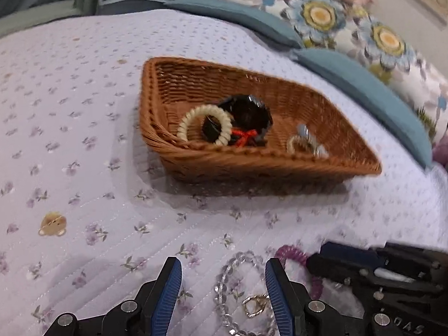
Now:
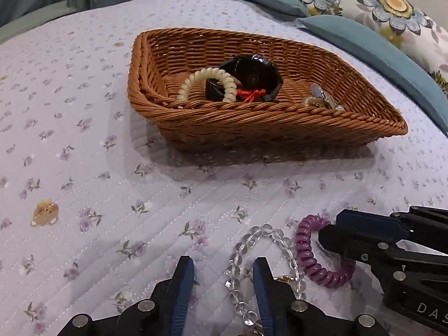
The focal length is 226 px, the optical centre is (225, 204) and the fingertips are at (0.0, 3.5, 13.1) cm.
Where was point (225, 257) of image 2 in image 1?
[214, 276]
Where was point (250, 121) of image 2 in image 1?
[244, 165]
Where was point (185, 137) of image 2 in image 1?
[184, 170]
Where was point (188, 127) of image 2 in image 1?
[189, 163]
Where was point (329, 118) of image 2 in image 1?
[310, 164]
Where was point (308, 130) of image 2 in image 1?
[291, 171]
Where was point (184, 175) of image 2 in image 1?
[180, 202]
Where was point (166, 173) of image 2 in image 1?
[165, 200]
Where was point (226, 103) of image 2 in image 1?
[223, 145]
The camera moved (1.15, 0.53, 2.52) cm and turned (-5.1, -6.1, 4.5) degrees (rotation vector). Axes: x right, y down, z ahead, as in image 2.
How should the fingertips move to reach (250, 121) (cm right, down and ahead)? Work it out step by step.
Match in image 1: (244, 165)
Lens distortion: too large to triangulate
Depth by eye: about 12.6 cm
Right of the camera: about 1.5 cm
Down from the camera: about -4.9 cm
Offset = (right, down, depth) - fingertips = (1.5, -4.9, 12.6) - (0.0, 3.5, 13.1) = (1.5, -8.4, -0.5) cm
Between the fingers? no
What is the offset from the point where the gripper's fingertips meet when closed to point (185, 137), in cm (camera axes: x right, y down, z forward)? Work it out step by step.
Match in image 1: (184, 170)
Lens distortion: small
With the camera's turn undone = (184, 170) rotated by (5.1, 6.1, -4.5) degrees = (205, 152)
Disparity in x = 205 - 185 = 20 px
Pixels from centre = 205 - 225 = -20 px
Depth = (focal length * move right - pixels from centre * move ahead) / disparity = (226 * 1.15 - (-20) * 2.52) / 20 = (259.9 - (-50.4)) / 20 = 310.3 / 20 = 15.5 cm
Right of the camera: about -2.8 cm
Down from the camera: about -4.8 cm
Offset = (right, down, depth) - fingertips = (-2.8, -4.8, 15.5) - (0.0, 3.5, 13.1) = (-2.8, -8.3, 2.4) cm
Between the fingers? no
